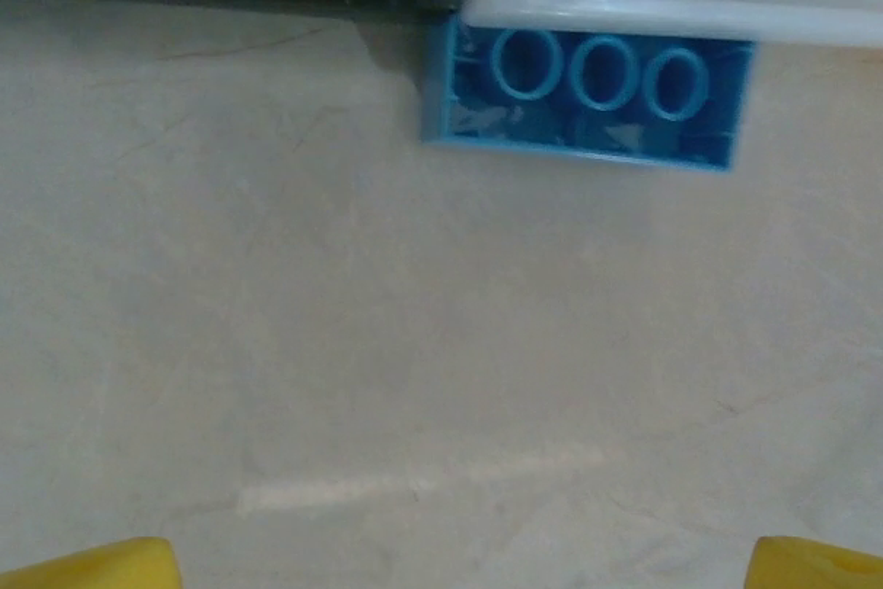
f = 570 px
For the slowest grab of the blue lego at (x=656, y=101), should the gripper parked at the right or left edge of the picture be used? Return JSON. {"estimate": "left"}
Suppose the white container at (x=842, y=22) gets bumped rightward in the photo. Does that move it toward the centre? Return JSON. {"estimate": "no"}
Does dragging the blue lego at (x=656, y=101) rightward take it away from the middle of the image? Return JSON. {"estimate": "yes"}
